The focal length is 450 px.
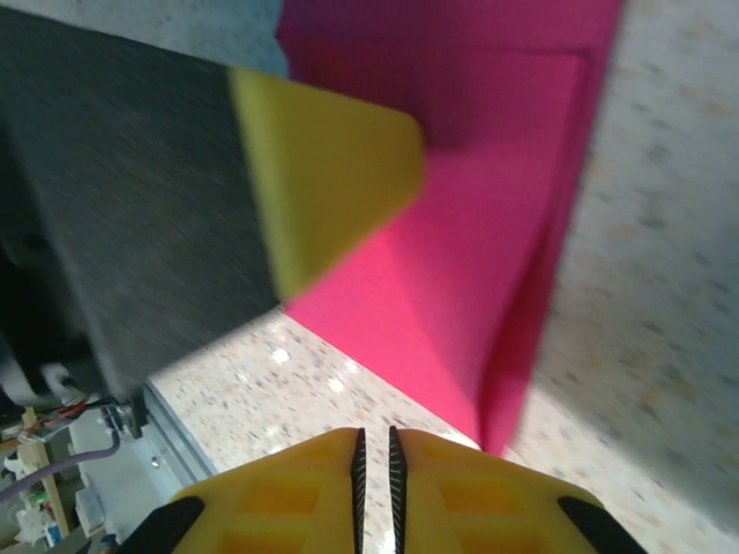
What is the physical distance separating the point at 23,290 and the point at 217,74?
55mm

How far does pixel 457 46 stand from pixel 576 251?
1.94 inches

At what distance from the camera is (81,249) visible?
0.220 ft

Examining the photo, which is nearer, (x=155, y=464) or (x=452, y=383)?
(x=452, y=383)

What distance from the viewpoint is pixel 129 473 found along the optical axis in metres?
0.478

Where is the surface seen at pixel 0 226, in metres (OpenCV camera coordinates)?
(-0.058, -0.009, 0.070)

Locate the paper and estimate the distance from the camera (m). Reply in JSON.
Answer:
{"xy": [462, 267], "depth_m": 0.108}

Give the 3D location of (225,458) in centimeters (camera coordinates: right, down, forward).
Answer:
(-8.5, 10.3, 26.2)

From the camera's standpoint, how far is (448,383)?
0.122m

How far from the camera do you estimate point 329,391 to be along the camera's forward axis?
0.542ft

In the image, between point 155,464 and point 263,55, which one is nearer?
point 263,55

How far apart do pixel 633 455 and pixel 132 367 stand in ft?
0.316

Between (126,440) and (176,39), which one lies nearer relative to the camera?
(176,39)

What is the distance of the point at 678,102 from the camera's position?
7.1cm

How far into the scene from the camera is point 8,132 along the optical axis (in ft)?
0.200

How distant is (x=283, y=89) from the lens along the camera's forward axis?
2.50 inches

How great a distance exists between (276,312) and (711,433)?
79 mm

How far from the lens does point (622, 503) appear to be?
0.095 metres
